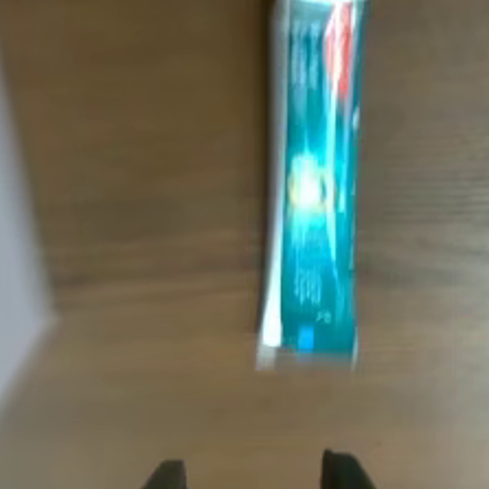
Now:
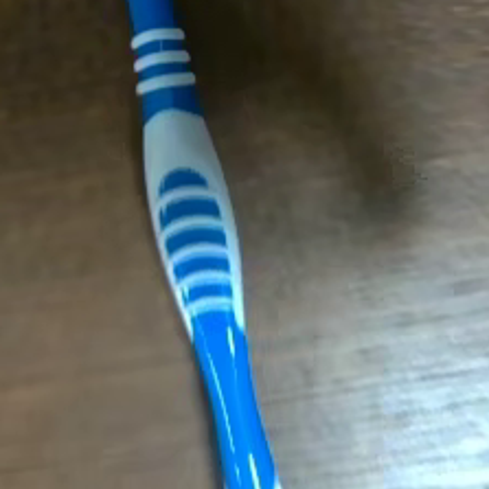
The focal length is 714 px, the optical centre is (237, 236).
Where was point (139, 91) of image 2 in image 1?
out of view
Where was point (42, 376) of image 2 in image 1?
out of view
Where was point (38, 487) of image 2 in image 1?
out of view
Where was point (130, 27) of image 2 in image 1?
out of view
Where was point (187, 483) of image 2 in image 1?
out of view
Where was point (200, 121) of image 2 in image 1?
out of view
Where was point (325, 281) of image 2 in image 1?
out of view
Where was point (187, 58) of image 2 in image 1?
out of view
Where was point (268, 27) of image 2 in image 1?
out of view
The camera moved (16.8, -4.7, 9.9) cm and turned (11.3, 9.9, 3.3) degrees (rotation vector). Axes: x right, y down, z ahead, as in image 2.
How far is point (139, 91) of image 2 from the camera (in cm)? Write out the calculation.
In image 1: out of view, so can't triangulate
Depth by eye ≈ 11.8 cm
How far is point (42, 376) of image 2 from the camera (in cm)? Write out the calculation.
In image 1: out of view, so can't triangulate
Depth by eye ≈ 13.4 cm
